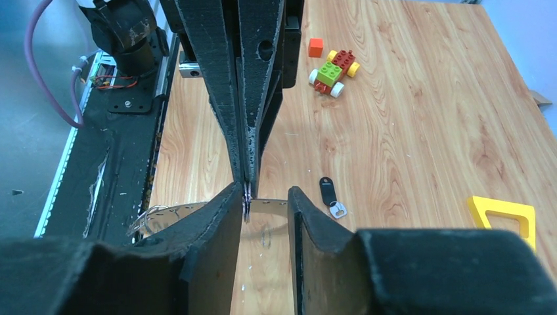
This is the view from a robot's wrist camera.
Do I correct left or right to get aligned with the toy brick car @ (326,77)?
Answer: right
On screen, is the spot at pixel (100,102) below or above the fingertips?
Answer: above
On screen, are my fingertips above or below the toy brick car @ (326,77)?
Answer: below
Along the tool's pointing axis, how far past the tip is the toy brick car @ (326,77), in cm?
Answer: 33.3 cm
